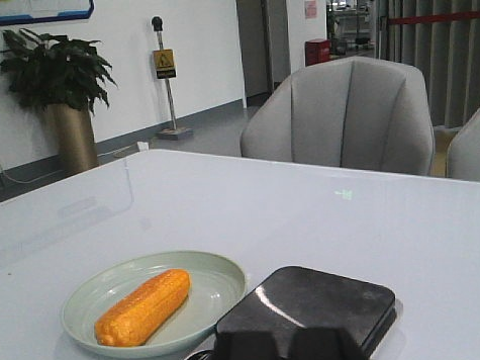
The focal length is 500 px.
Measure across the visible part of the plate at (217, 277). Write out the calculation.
Physical span ≈ 19.0 cm
Opposite edges: (64, 327), (246, 282)
Span in the image = √((246 − 64)² + (327 − 282)²) = 187 px
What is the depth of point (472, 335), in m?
0.480
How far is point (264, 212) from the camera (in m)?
0.802
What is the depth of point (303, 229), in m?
0.733
